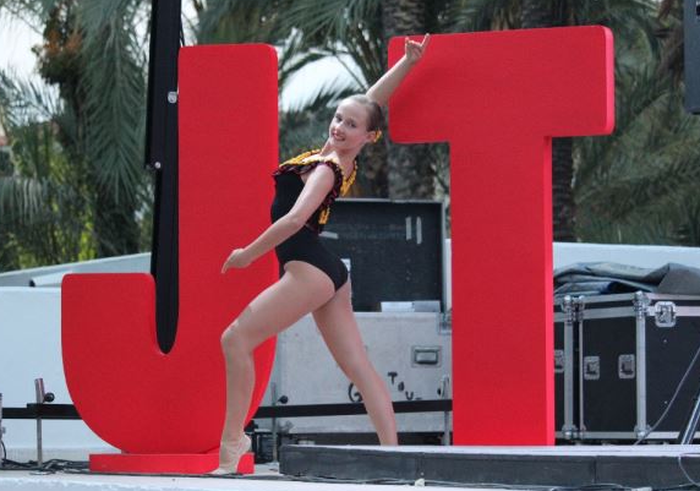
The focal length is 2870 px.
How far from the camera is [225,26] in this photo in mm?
38354

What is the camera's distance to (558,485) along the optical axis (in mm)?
9719

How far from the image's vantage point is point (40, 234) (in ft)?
139

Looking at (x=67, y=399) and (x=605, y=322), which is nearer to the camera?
(x=605, y=322)

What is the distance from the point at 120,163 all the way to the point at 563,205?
20.8 feet

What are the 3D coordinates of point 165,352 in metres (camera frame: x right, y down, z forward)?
(-0.84, 0.49, 13.09)

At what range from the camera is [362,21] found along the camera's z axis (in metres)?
35.8

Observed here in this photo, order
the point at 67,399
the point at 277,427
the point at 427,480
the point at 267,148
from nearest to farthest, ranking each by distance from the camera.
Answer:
the point at 427,480, the point at 267,148, the point at 277,427, the point at 67,399

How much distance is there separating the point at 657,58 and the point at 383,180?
4575 mm

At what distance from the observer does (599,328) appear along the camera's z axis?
16.7 meters

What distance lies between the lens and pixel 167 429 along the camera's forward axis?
12.9 metres

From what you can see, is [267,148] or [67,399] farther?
[67,399]

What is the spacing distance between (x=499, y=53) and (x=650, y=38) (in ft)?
73.3

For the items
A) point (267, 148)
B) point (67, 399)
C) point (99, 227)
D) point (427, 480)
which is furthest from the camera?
point (99, 227)

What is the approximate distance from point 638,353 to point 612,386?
428 mm

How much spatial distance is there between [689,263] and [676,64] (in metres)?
10.8

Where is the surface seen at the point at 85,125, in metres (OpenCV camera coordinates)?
(-3.83, -1.73, 41.40)

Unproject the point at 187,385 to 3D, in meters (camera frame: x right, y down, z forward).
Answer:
(-0.73, 0.63, 12.91)

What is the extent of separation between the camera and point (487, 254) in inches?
518

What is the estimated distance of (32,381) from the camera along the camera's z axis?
19.8 metres

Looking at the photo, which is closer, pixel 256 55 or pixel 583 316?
pixel 256 55

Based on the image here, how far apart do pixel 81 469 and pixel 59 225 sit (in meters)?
28.9

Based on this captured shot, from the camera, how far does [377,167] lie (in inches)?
1521
